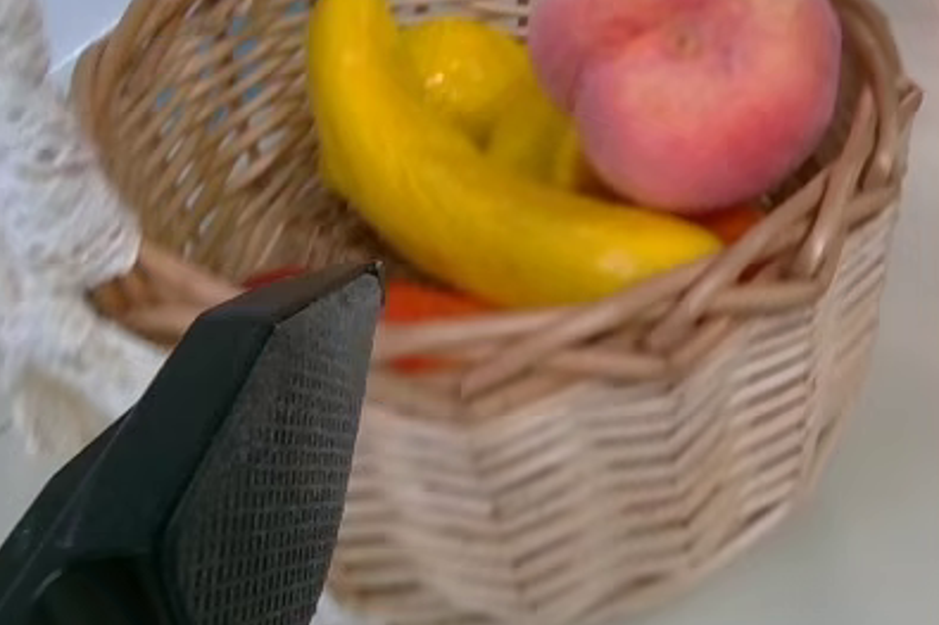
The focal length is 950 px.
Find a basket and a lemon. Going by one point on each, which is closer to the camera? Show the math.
Basket: at (609, 445), depth ≈ 17.7 cm
Lemon: at (467, 65), depth ≈ 28.7 cm
Comparison: 17.7 < 28.7
Closer: basket
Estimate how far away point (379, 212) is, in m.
0.246
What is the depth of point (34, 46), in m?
0.140
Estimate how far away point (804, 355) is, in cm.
19.6
